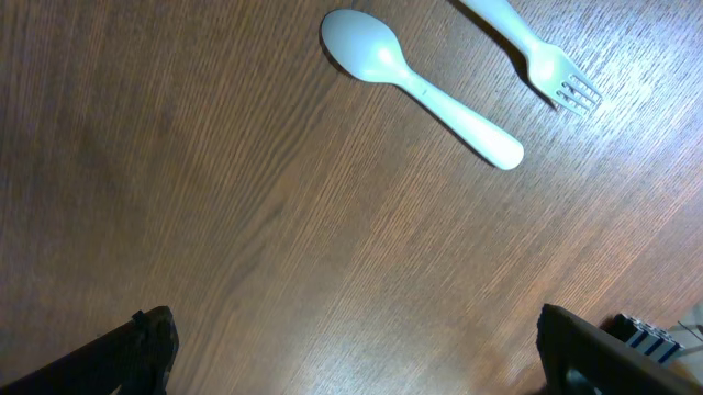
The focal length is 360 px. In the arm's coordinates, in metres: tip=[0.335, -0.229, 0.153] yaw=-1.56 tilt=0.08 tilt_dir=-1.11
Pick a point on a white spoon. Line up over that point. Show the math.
White spoon: pixel (363, 44)
Where the gripper would land: (331, 156)
Error right in the image ≈ 0.019 m
Error up in the image ≈ 0.071 m
Image right, in the arm's axes = (cos(yaw), sin(yaw)) = (cos(-1.56), sin(-1.56)) = (0.011, -1.000)
Image up, in the arm's axes = (-sin(yaw), cos(yaw)) = (1.000, 0.011)
Move = error right × image right + error up × image up = 0.019 × (0.011, -1.000) + 0.071 × (1.000, 0.011) = (0.071, -0.018) m
New position = tip + move = (0.335, -0.229) + (0.071, -0.018) = (0.406, -0.247) m
Distance to move = √(0.071² + (-0.018)²) = 0.073 m
Lined up to begin with (within 0.02 m)? 0.073 ≥ 0.02, so no
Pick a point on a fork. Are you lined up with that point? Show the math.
Fork: pixel (555, 75)
Where the gripper would land: (331, 156)
Error right in the image ≈ 0.143 m
Error up in the image ≈ 0.054 m
Image right, in the arm's axes = (cos(yaw), sin(yaw)) = (cos(-1.56), sin(-1.56)) = (0.011, -1.000)
Image up, in the arm's axes = (-sin(yaw), cos(yaw)) = (1.000, 0.011)
Move = error right × image right + error up × image up = 0.143 × (0.011, -1.000) + 0.054 × (1.000, 0.011) = (0.056, -0.142) m
New position = tip + move = (0.335, -0.229) + (0.056, -0.142) = (0.391, -0.371) m
Distance to move = √(0.056² + (-0.142)²) = 0.153 m
Lined up (within 0.02 m)? 0.153 ≥ 0.02, so no
